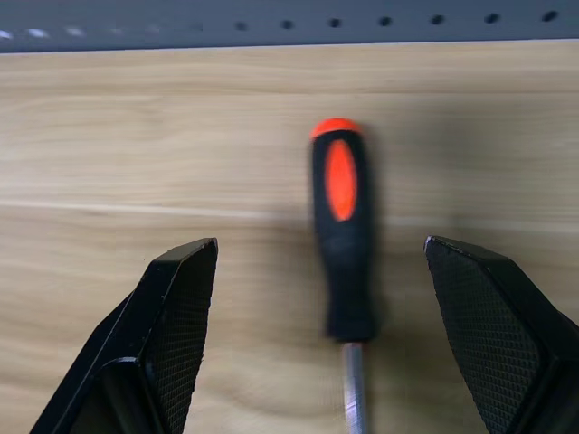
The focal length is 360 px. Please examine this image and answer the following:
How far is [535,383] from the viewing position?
0.059 meters

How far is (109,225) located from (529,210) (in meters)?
0.186

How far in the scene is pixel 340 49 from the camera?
0.642 ft

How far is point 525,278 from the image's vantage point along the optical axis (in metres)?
0.071

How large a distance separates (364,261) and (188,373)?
0.255 ft

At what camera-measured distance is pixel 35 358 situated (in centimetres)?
15.1

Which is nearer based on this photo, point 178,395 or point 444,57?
point 178,395

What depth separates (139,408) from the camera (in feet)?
0.201

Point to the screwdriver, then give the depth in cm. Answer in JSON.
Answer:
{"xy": [343, 235], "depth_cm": 13.4}

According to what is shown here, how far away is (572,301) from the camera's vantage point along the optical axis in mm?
124

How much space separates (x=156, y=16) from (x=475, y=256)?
0.726 feet

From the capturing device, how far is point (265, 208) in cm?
16.1

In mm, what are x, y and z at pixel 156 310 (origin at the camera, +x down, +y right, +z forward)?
(17, -24, 65)

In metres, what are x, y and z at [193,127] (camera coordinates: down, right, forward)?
(-0.048, -0.050, 0.189)

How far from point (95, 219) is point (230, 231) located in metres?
0.071

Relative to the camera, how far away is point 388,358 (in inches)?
5.01

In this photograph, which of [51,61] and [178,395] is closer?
[178,395]

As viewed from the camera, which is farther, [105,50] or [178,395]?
[105,50]
